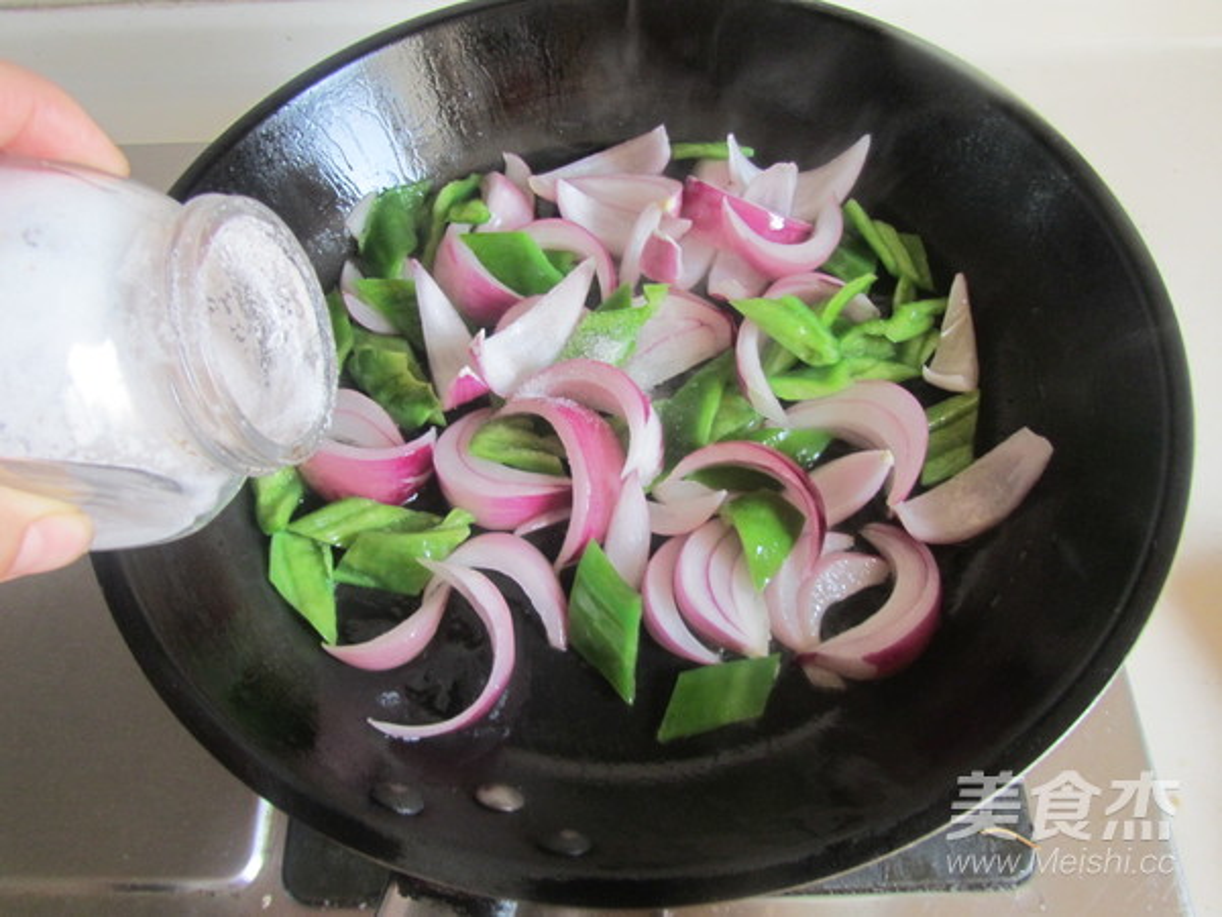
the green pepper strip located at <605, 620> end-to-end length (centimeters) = 4.2
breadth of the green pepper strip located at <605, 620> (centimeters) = 1.9
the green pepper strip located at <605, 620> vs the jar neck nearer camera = jar neck
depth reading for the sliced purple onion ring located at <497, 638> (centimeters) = 39.9
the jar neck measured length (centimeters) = 6.0
